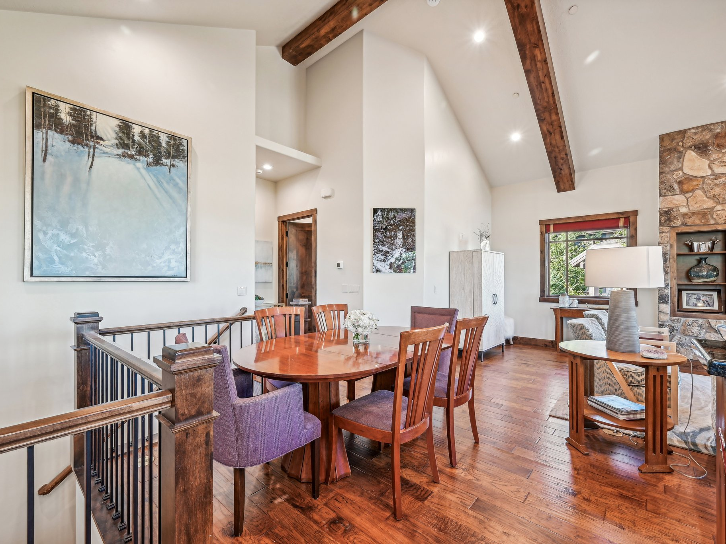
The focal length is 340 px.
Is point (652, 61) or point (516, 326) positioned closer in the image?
point (652, 61)

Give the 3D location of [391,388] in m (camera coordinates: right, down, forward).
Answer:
(0.23, 0.95, 2.82)

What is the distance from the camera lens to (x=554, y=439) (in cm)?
268

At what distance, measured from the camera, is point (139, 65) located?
2949 mm

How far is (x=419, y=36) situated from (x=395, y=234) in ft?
8.46

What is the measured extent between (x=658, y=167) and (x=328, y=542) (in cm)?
637

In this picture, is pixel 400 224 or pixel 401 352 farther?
pixel 400 224

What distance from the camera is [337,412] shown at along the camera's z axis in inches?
81.5

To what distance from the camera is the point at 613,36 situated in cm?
400

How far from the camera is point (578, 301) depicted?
5.93 meters

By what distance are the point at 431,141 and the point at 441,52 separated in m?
1.13

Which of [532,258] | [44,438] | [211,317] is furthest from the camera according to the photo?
[532,258]

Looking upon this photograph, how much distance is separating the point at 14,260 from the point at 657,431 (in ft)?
14.4

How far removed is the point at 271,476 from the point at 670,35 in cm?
583

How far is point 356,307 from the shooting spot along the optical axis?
15.3ft

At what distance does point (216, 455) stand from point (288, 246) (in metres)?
4.38

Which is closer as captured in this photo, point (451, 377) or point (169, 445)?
point (169, 445)

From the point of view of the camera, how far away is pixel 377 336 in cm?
286

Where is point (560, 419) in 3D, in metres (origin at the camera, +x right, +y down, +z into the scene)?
(1.71, 1.28, 3.05)

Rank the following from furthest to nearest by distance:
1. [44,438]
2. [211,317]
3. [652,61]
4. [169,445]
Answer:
[652,61] > [211,317] > [169,445] > [44,438]

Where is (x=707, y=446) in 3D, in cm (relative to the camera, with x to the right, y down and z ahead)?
(249, 127, 257)

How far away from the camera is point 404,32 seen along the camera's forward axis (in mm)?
4486

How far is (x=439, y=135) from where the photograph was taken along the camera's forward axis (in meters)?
5.04
